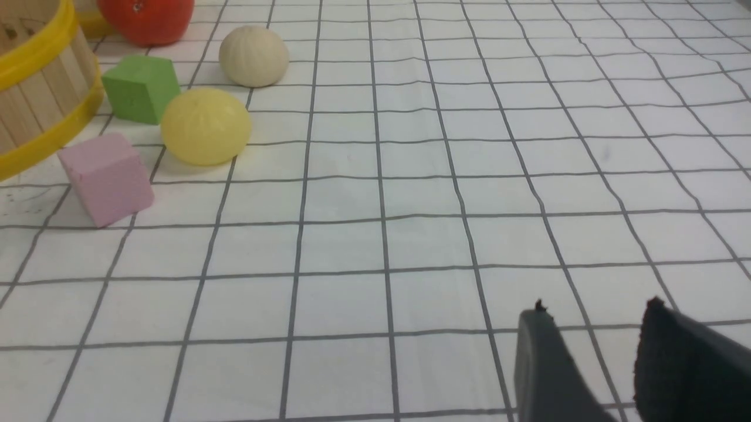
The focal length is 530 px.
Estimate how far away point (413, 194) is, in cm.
32.8
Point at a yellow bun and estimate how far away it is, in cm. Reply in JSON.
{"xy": [207, 118], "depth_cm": 32.6}
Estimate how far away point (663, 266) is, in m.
0.287
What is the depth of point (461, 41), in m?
0.480
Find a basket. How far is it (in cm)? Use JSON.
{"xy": [50, 82], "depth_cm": 34.2}
